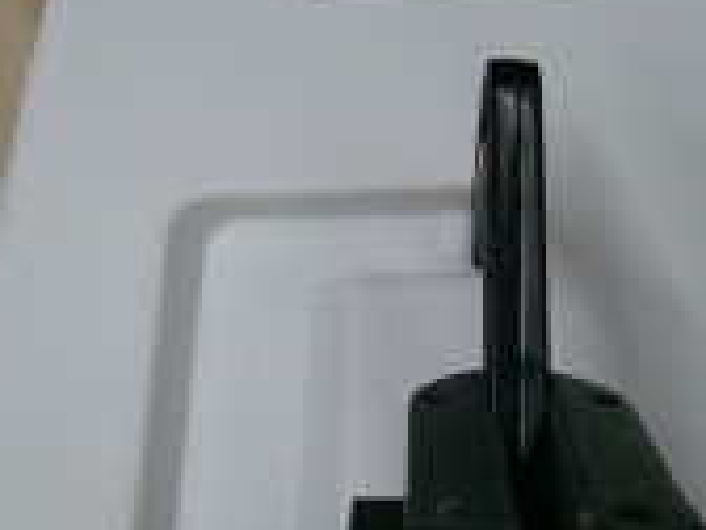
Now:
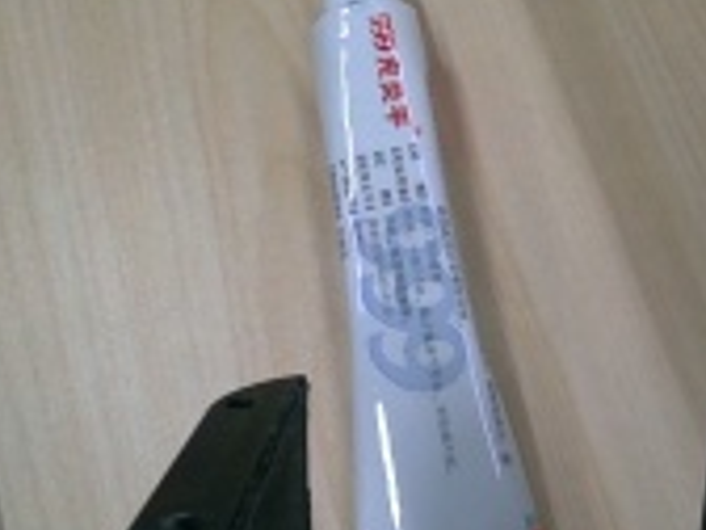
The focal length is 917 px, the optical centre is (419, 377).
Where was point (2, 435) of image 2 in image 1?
out of view
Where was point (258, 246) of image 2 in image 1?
out of view
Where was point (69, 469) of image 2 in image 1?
out of view
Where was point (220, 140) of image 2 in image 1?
out of view
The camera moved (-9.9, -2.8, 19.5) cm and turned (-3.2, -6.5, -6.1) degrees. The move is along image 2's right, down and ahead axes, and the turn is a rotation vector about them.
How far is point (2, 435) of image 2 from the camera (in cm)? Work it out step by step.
Match in image 1: out of view, so can't triangulate
Estimated depth ~ 17.0 cm
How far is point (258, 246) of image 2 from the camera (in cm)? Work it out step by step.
Match in image 1: out of view, so can't triangulate
Estimated depth ~ 17.5 cm
